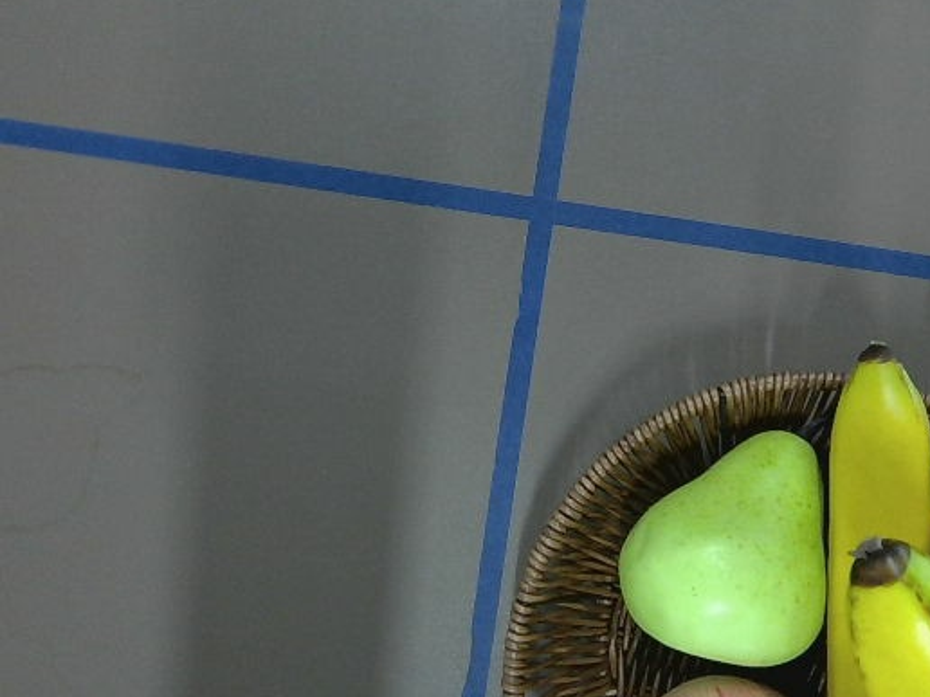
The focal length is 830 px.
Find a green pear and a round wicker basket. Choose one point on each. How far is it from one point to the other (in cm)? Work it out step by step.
Green pear: pixel (723, 562), depth ≈ 28.4 cm
Round wicker basket: pixel (583, 670), depth ≈ 34.4 cm
Difference in the image plane ≈ 7.6 cm
Depth difference = 34.4 - 28.4 = 6.0 cm
Total distance = √(difference in the image plane² + depth difference²) = √(7.6² + 6.0²) = 9.7 cm
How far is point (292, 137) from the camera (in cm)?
34.2
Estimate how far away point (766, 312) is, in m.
0.353
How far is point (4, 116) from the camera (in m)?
0.337
